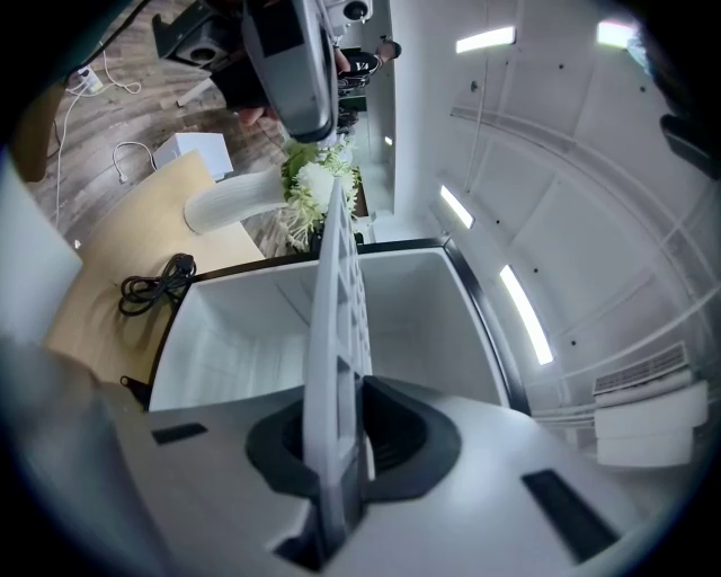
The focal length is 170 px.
Measured from the camera, the closer of the spot at [233, 200] and the spot at [475, 147] is the spot at [233, 200].
Measured from the camera, the closer of the spot at [398, 150] and the spot at [219, 187] is the spot at [219, 187].
Measured from the camera, the closer of the spot at [441, 178] and the spot at [277, 259] is the spot at [277, 259].
A string stretched from the spot at [402, 210] to the spot at [475, 147] would measure 247 centimetres.
The spot at [402, 210] has a depth from the camera of 447 centimetres.
Between the spot at [277, 259] and the spot at [441, 178], the distance is 465 centimetres.
Measured point to point, the spot at [398, 150] and the spot at [219, 187] are 428 centimetres apart.
